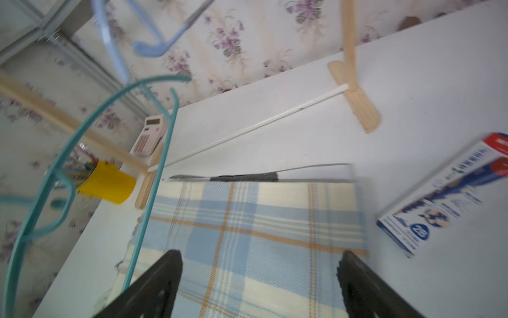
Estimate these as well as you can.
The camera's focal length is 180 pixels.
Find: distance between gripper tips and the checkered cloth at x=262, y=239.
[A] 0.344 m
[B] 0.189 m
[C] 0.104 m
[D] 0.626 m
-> [B] 0.189 m
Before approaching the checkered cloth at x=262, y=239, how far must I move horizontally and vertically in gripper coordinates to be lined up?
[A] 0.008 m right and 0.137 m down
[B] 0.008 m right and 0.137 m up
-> [A] 0.008 m right and 0.137 m down
